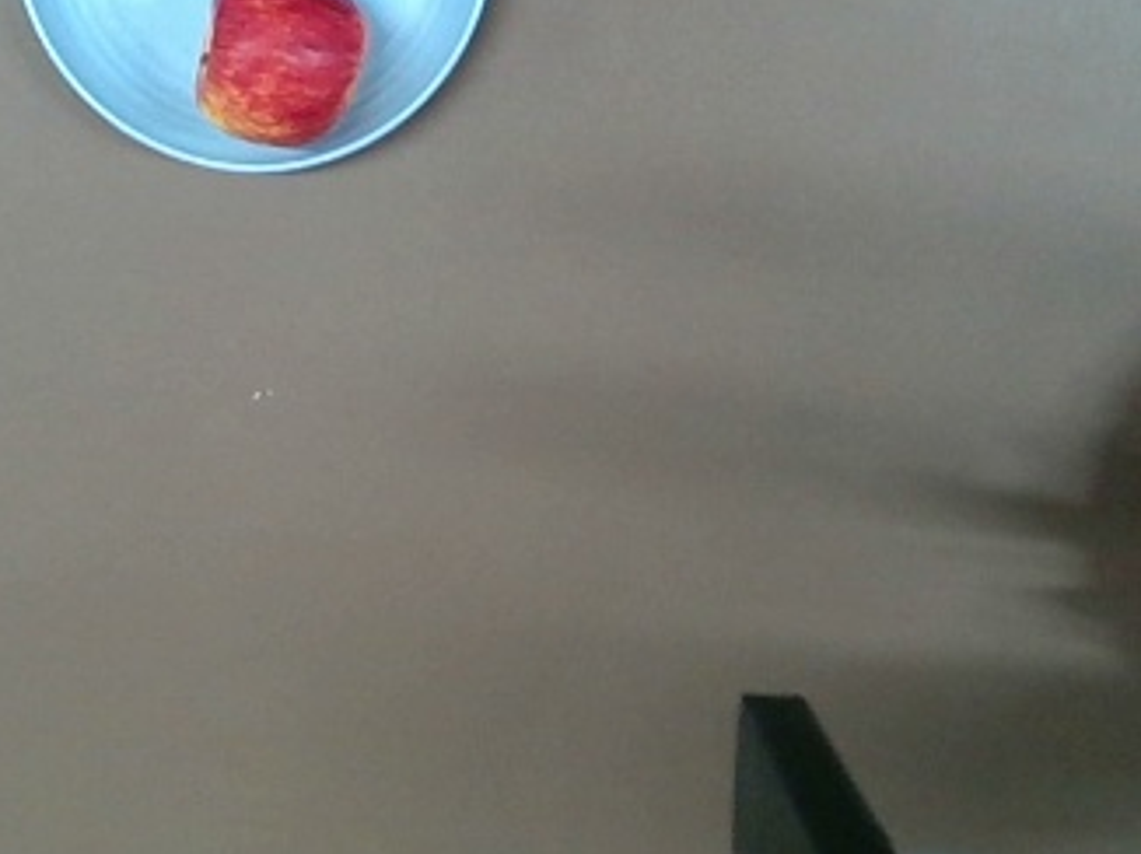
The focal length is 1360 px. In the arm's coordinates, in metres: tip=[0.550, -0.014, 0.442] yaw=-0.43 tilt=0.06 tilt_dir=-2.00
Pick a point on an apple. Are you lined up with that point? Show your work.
Apple: at (285, 54)
Going straight down, the gripper lands at: (401, 256)
Gap right in the image ≈ -0.041 m
Gap up in the image ≈ 0.089 m
Image right, in the arm's axes = (cos(yaw), sin(yaw)) = (cos(-0.43), sin(-0.43)) = (0.909, -0.417)
Image up, in the arm's axes = (-sin(yaw), cos(yaw)) = (0.417, 0.909)
Move = gap right * image right + gap up * image up = -0.041 * (0.909, -0.417) + 0.089 * (0.417, 0.909) = (0.000, 0.098) m
Target = tip + move = (0.550, -0.014) + (0.000, 0.098) = (0.550, 0.084) m
Distance to move = sqrt(0.000^2 + 0.098^2) = 0.098 m
Lined up (within 0.02 m)? 0.098 >= 0.02, so no
